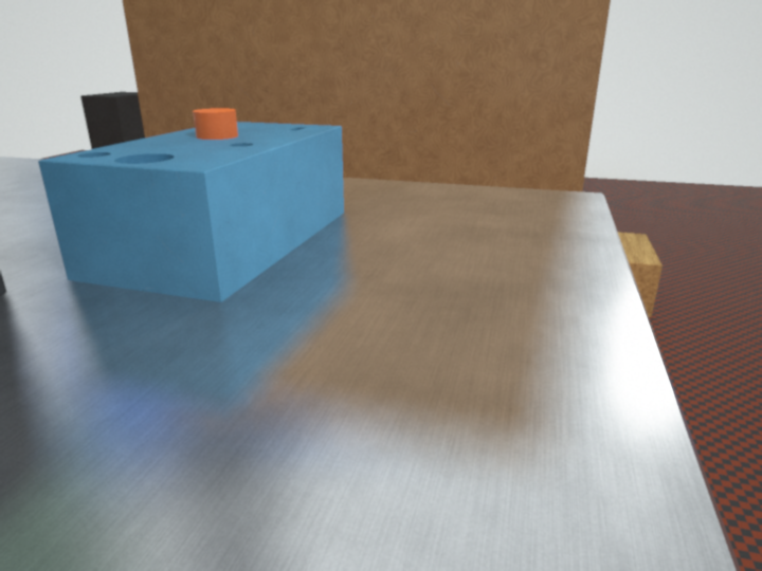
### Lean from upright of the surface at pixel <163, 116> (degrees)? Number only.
0

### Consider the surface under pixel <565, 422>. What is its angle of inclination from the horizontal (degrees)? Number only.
0

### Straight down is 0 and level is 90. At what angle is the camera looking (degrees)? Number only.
67

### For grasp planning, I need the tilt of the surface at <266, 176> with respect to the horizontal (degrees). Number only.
90

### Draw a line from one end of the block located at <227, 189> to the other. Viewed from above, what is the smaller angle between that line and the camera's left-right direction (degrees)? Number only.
73

